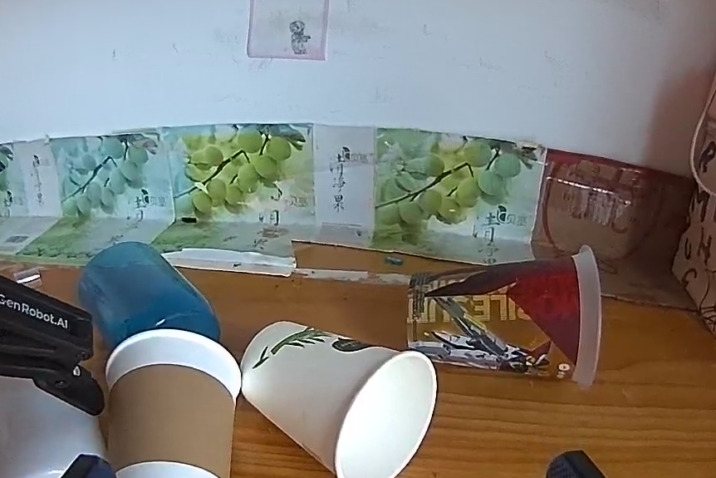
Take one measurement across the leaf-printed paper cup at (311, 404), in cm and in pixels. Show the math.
Physical span ~ 9.6 cm
Edge pixels: (243, 387), (426, 433)
Span in pixels = sqrt((426 - 243)**2 + (433 - 387)**2) = 189 px
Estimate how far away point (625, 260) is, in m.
0.454
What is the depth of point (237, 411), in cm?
29.2
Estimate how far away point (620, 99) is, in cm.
38.1
